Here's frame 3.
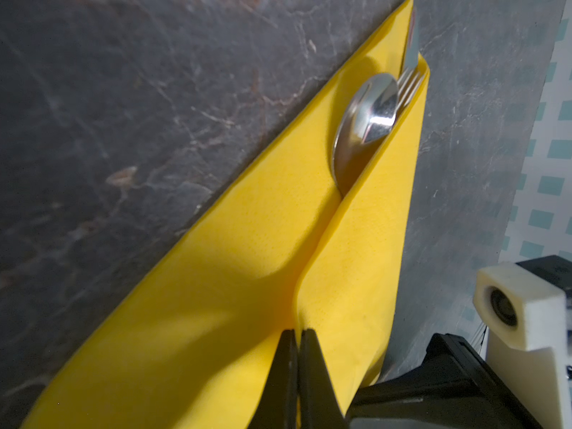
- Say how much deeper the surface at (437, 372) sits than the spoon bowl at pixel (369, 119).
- 60 millimetres, approximately.
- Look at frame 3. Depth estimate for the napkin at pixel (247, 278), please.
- 85 millimetres from the camera.
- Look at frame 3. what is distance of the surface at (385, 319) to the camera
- About 139 millimetres from the camera.
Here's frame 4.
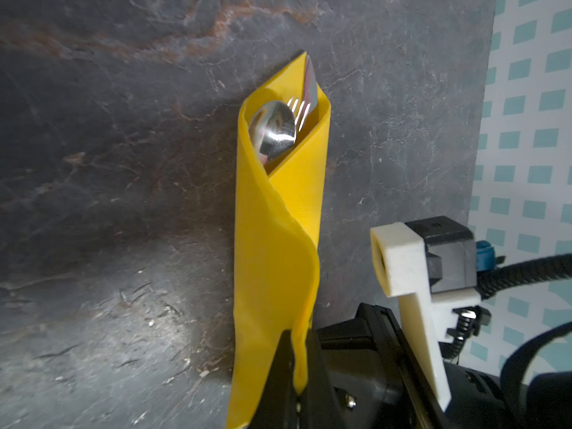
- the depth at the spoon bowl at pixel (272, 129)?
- Roughly 139 millimetres from the viewpoint.
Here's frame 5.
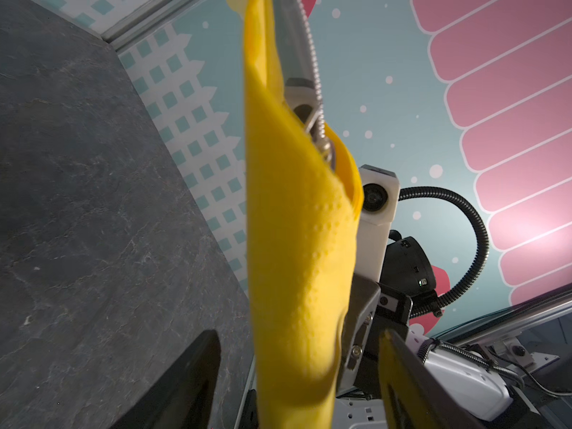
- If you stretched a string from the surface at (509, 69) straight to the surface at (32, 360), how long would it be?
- Looks like 880 millimetres.
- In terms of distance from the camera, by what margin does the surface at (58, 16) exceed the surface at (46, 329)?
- Roughly 175 millimetres farther from the camera.
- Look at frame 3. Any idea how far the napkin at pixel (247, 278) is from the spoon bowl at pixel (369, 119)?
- approx 74 millimetres
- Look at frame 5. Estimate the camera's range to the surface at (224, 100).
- It's 577 millimetres away.
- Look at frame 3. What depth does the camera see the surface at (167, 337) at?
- Roughly 74 millimetres.
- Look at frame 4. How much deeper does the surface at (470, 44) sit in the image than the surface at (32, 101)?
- About 258 millimetres further away.
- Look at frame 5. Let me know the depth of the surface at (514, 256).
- 593 millimetres or so.
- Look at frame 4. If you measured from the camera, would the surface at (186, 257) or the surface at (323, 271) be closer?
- The surface at (186, 257), it seems.
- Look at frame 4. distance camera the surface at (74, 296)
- Its depth is about 108 millimetres.
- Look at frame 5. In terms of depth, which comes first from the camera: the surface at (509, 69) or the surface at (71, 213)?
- The surface at (71, 213) is the nearer one.
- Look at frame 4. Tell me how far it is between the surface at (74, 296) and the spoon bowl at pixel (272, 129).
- About 118 millimetres, straight-line.
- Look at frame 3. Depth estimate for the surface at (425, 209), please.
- Approximately 180 millimetres.
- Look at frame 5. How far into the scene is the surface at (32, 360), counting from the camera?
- Maybe 225 millimetres.
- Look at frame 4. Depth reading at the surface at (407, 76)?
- 250 millimetres.
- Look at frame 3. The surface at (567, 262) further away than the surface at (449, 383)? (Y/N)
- N
